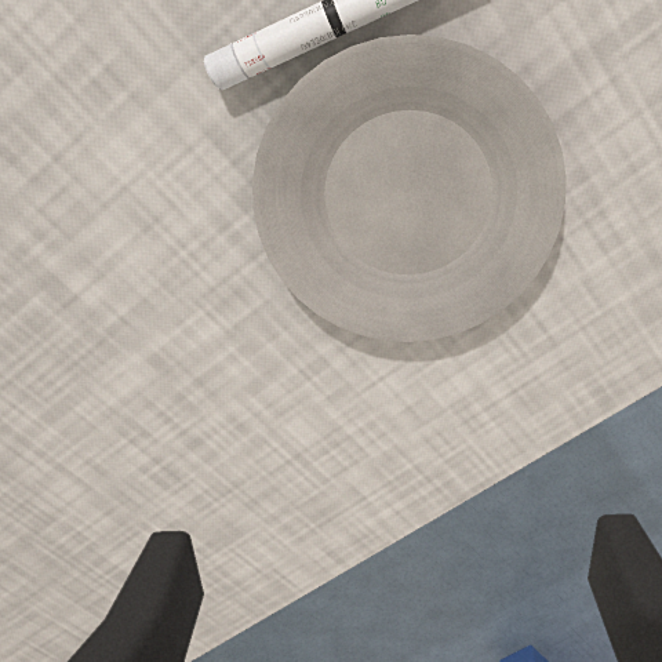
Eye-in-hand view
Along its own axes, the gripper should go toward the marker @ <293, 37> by 1.4 in left and 2.8 in up.
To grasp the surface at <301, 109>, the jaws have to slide left.
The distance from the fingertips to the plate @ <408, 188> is 8.7 in.
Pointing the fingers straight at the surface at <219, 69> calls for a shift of 2.7 in left and 2.3 in up.
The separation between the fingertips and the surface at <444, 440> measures 10.8 in.
